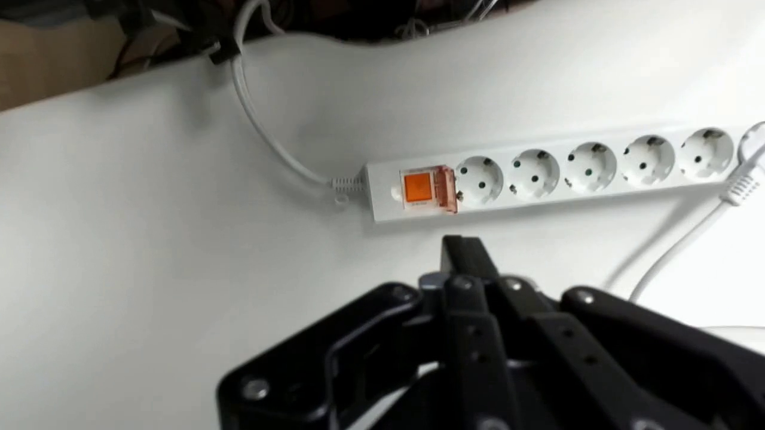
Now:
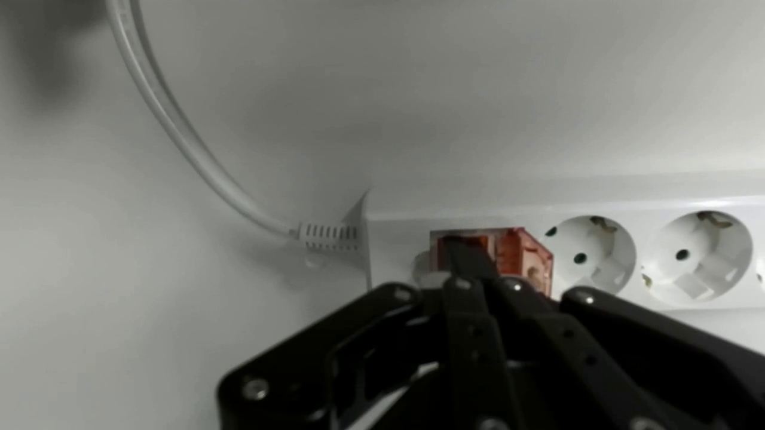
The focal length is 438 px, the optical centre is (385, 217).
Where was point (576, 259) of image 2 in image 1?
[480, 185]
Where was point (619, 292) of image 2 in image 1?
[500, 198]
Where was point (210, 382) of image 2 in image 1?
[278, 288]
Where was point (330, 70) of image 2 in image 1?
[344, 95]
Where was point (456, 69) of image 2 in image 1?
[410, 91]
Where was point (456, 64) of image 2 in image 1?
[409, 88]
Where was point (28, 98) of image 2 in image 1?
[183, 121]
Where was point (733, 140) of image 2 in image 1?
[560, 119]
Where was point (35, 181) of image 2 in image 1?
[182, 167]
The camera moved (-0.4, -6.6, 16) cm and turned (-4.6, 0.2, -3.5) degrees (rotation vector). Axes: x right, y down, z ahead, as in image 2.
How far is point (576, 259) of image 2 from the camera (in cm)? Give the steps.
Match in image 1: (480, 185)
Lens distortion: small
Corrected for the turn = (480, 185) rotated by (4.6, -0.2, 3.5) degrees = (482, 155)
Disparity in y = 155 − 259 = -104 px
Pixels from centre = 155 − 217 = -62 px
Depth = (focal length × move down − pixels from centre × move ahead) / disparity = (438 × (-6.6) − (-62) × 16) / (-104) = (-2890.8 − (-992)) / (-104) = -1898.8 / (-104) = 18.3 cm
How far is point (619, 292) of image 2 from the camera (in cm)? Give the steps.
Match in image 1: (500, 198)
Lens distortion: small
Corrected for the turn = (500, 198) rotated by (4.6, -0.2, 3.5) degrees = (501, 170)
Disparity in y = 170 − 292 = -122 px
Pixels from centre = 170 − 217 = -47 px
Depth = (focal length × move down − pixels from centre × move ahead) / disparity = (438 × (-6.6) − (-47) × 16) / (-122) = (-2890.8 − (-752)) / (-122) = -2138.8 / (-122) = 17.5 cm
